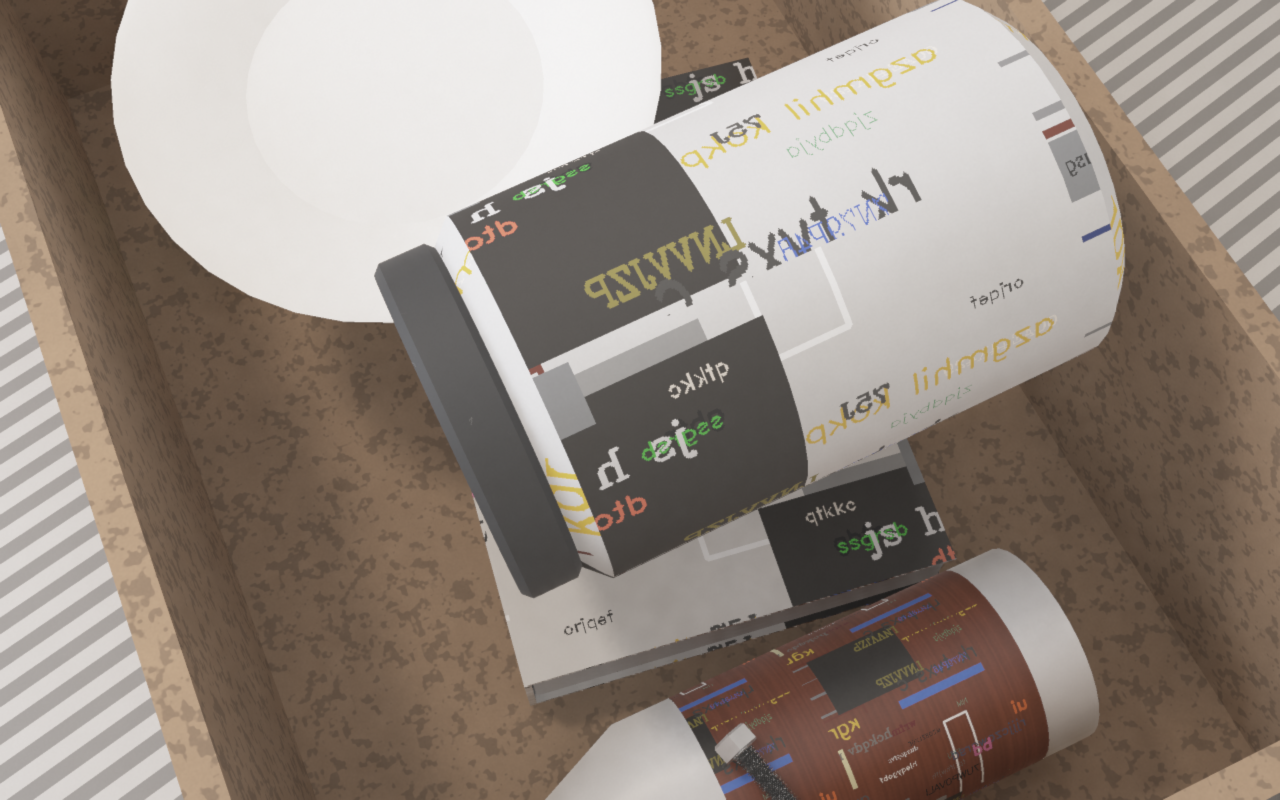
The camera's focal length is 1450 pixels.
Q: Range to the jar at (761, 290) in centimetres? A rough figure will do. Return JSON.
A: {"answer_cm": 29}
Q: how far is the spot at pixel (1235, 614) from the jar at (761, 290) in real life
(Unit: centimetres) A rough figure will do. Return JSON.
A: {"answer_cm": 18}
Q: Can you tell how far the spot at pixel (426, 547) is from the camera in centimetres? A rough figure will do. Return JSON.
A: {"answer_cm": 43}
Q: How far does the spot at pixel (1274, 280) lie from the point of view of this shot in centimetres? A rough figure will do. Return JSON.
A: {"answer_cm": 47}
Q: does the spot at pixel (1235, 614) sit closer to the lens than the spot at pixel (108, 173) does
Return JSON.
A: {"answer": true}
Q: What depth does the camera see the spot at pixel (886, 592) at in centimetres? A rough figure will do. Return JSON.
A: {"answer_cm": 43}
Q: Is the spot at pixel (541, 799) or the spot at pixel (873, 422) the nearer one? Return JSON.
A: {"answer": "spot at pixel (873, 422)"}
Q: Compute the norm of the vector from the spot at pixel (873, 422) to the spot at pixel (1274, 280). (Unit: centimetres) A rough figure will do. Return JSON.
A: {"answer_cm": 23}
